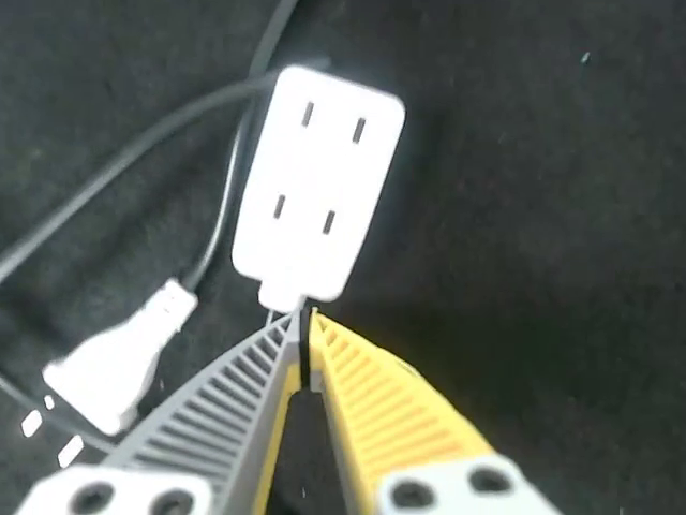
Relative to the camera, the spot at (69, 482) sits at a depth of 0.071 m.
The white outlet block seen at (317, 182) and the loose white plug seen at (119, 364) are 0.069 m apart.
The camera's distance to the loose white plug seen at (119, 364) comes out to 0.126 m.
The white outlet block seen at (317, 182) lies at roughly 0.117 m from the camera.
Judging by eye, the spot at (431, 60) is 0.131 m from the camera.
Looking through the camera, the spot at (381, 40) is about 0.131 m away.
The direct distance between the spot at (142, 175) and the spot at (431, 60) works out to 0.085 m.
